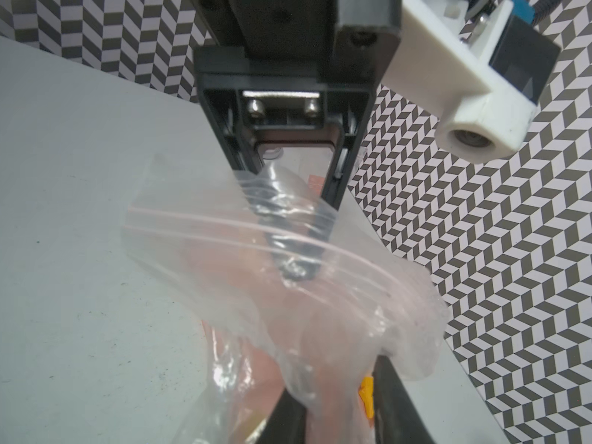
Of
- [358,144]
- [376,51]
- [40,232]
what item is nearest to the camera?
[376,51]

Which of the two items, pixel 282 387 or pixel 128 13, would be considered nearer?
pixel 282 387

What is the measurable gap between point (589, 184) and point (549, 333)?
236mm

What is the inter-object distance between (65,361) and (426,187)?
24.27 inches

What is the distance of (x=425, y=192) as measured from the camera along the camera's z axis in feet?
1.806

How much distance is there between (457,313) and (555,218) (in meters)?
0.236

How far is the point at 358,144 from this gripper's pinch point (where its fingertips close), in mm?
87

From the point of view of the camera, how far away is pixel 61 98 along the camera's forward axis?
16.09 inches

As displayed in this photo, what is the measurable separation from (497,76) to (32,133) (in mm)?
482

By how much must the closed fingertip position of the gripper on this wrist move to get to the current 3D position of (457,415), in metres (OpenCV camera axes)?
(0.266, 0.261, 0.303)

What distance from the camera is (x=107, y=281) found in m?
0.275

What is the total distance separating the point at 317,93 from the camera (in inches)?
3.81

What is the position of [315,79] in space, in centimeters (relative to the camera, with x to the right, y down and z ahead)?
(0.8, -5.1, 9.6)

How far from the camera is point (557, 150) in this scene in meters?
0.372

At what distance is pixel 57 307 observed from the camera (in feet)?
0.794

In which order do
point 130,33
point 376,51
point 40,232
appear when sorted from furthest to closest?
1. point 130,33
2. point 40,232
3. point 376,51

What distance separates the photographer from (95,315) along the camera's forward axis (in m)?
0.251

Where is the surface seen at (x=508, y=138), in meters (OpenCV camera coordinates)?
(0.095, -0.035, 0.102)

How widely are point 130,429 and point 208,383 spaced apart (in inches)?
2.51

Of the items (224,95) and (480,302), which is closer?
(224,95)

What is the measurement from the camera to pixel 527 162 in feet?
1.327

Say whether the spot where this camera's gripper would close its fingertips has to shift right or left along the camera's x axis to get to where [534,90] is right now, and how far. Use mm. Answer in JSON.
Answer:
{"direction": "right", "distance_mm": 90}

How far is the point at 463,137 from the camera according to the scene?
0.399 ft

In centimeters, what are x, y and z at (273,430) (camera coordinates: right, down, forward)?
(-0.5, 5.0, 6.3)

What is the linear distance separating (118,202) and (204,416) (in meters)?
0.259

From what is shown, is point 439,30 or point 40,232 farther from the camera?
point 40,232

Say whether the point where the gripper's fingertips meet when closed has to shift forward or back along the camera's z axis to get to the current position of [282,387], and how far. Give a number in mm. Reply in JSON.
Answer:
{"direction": "forward", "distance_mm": 175}
